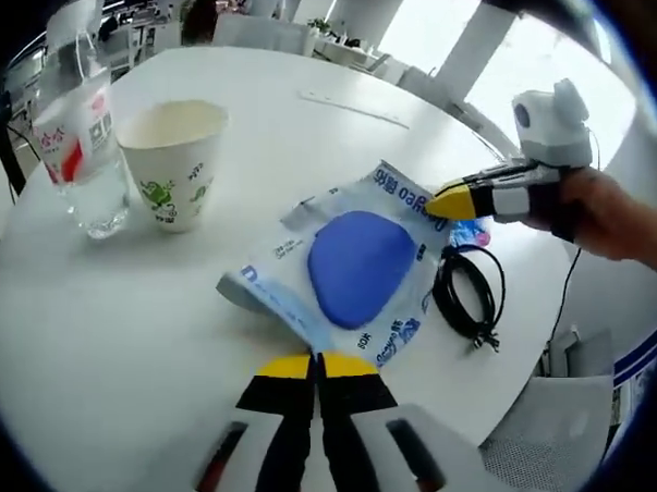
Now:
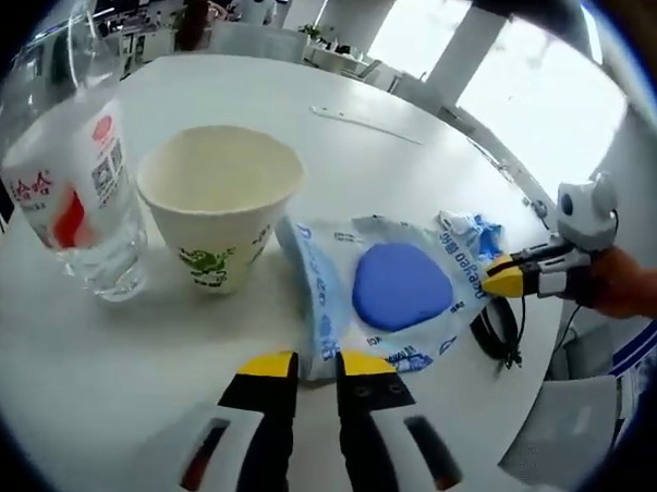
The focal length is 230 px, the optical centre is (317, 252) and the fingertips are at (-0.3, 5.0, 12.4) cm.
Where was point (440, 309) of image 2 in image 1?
[401, 275]
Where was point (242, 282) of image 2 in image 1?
[194, 221]
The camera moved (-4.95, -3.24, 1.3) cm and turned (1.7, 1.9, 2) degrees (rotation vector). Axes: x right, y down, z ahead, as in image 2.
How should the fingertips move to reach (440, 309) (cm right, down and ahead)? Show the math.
Same point in image 1: (401, 275)
Lens distortion: too large to triangulate
Estimated depth ≈ 17.2 cm
Right of the camera ≈ 10.5 cm
Down from the camera ≈ 4.9 cm
From the fingertips = (right, down, depth) − fingertips = (10.5, 4.9, 17.2) − (-0.3, 5.0, 12.4) = (10.8, -0.1, 4.8) cm
Would the fingertips close on that exact spot? no
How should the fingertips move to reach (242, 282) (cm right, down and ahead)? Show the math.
Same point in image 1: (194, 221)
Lens distortion: too large to triangulate
Estimated depth ≈ 13.4 cm
Right of the camera ≈ -4.6 cm
Down from the camera ≈ 1.8 cm
From the fingertips = (right, down, depth) − fingertips = (-4.6, 1.8, 13.4) − (-0.3, 5.0, 12.4) = (-4.3, -3.2, 1.0) cm
Would the fingertips close on that exact spot? no
